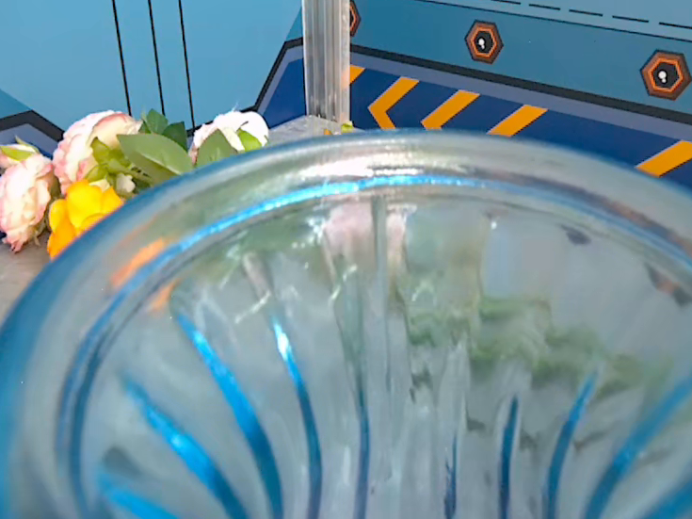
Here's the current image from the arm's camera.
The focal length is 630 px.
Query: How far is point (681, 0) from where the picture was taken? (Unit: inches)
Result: About 20.9 in
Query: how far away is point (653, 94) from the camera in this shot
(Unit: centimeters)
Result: About 57.9 cm
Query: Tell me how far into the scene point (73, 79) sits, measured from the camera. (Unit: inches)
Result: About 22.9 in
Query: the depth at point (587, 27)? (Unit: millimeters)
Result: About 593 mm
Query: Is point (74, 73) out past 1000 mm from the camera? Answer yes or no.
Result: No
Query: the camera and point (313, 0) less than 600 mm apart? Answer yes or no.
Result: No
